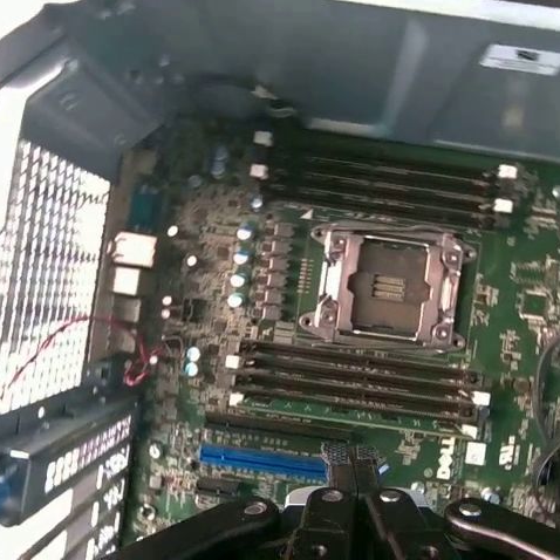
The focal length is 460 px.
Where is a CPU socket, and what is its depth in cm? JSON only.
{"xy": [389, 281], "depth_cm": 28.7}
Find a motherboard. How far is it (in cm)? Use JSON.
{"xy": [360, 291], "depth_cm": 28.5}
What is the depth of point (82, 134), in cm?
20.6
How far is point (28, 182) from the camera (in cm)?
18.7
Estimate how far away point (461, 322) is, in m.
0.288
